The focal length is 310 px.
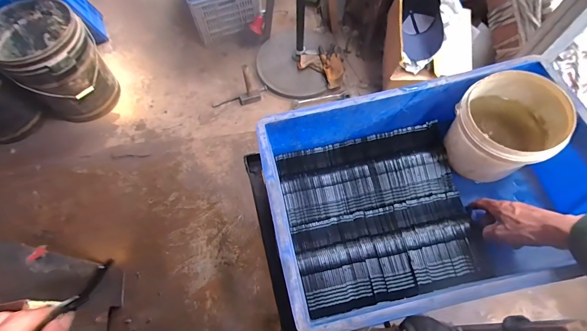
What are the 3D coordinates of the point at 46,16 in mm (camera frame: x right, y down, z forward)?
(-1086, -650, 1325)

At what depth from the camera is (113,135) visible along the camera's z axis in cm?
146.5

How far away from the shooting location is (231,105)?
5.029ft

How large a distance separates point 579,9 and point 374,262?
1.027 metres

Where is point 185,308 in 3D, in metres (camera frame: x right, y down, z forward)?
(-0.410, 0.540, 1.157)

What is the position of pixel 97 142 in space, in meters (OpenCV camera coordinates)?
(-0.934, -0.110, 1.443)

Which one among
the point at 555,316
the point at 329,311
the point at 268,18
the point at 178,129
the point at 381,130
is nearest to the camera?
the point at 329,311

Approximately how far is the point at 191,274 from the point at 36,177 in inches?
32.45

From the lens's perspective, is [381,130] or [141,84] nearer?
[381,130]

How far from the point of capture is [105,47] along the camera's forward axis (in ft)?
5.502

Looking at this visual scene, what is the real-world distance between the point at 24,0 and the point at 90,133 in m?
0.580

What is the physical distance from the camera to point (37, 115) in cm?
141.5

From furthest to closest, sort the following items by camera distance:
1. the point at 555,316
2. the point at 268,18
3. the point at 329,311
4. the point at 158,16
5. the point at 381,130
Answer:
the point at 158,16
the point at 268,18
the point at 555,316
the point at 381,130
the point at 329,311

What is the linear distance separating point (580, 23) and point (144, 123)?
1698 mm

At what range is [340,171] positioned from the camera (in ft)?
2.035

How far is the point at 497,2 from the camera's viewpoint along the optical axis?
142.6cm

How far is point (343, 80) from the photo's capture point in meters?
1.640

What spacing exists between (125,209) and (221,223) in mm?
427

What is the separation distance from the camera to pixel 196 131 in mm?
1464

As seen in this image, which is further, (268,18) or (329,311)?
(268,18)

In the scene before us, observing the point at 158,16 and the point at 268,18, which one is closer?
the point at 268,18

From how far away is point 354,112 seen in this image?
0.553 m

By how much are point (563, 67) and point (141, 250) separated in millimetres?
1772
